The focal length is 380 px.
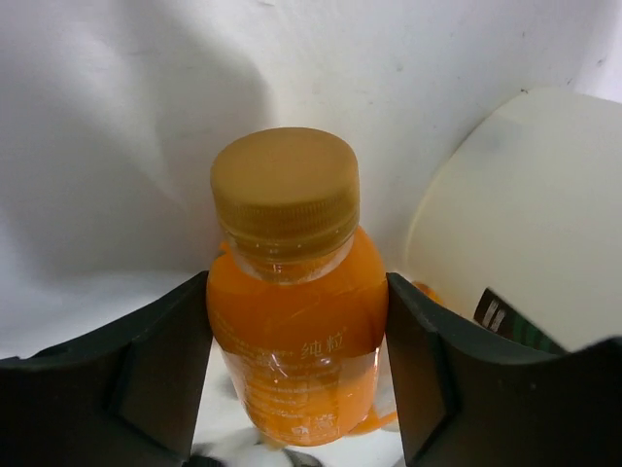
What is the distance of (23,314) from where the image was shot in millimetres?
119

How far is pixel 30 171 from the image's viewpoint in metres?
0.10

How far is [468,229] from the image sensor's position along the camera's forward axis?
19.9 cm

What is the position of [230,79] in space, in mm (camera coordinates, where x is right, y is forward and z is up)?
(-26, 118, 50)

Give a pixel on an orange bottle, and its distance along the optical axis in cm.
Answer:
(292,341), 10.6 cm

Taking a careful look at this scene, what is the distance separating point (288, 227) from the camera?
0.09 meters

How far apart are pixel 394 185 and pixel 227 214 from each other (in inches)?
4.93

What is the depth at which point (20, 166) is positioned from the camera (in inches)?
3.84

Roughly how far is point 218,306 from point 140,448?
41mm

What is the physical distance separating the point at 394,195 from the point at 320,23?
101 mm

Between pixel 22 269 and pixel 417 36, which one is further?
pixel 417 36

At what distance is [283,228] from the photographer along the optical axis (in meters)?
0.09

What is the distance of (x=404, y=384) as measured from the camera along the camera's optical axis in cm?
11.1

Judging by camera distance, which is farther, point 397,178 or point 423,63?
point 397,178

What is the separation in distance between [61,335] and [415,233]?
182 mm

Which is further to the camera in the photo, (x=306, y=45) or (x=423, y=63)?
(x=423, y=63)

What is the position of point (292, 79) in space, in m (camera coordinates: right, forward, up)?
(-0.007, 0.130, 0.055)

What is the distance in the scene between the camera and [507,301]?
0.18 m
